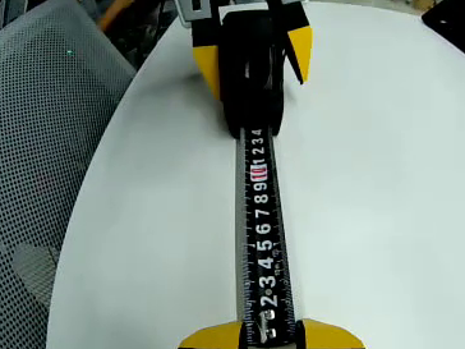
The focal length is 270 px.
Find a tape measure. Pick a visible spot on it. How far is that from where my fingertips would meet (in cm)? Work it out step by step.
Where the fingertips would meet: at (280, 312), depth ≈ 12.5 cm
Tape measure: at (267, 306), depth ≈ 11.9 cm
Forward = object depth - fingertip depth = 11.9 - 12.5 = -0.6 cm
Right of the fingertips ≈ -0.6 cm
Down from the fingertips ≈ -0.6 cm
Total distance = √(forward² + right² + down²) = √((-0.6)² + (-0.6)² + (-0.6)²) = 1.0 cm
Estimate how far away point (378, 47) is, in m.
0.320
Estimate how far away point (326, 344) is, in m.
0.083
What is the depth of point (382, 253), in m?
0.147
